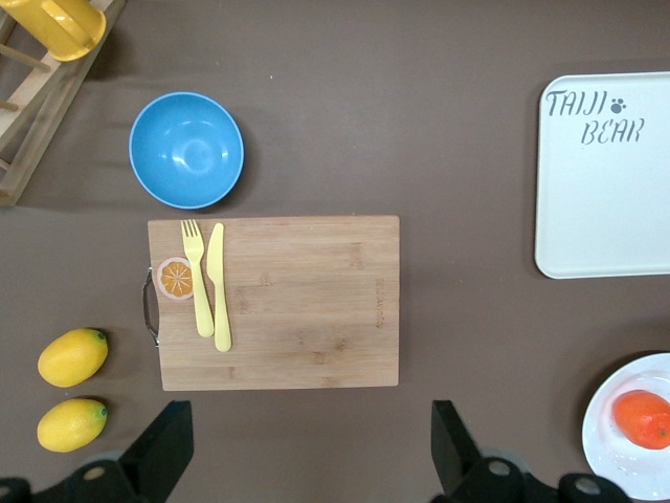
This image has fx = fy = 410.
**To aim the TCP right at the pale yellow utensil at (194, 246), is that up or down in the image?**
Up.

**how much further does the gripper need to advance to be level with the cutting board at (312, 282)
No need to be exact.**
Roughly 379 mm.

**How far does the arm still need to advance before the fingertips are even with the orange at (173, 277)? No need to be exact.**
Roughly 373 mm.

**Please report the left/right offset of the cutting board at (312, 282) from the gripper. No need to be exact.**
25 mm left.

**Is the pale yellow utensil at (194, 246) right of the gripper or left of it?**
Left.

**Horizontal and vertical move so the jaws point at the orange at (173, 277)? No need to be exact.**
209 mm left / 2 mm up.

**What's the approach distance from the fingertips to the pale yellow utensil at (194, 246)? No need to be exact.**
Roughly 369 mm.

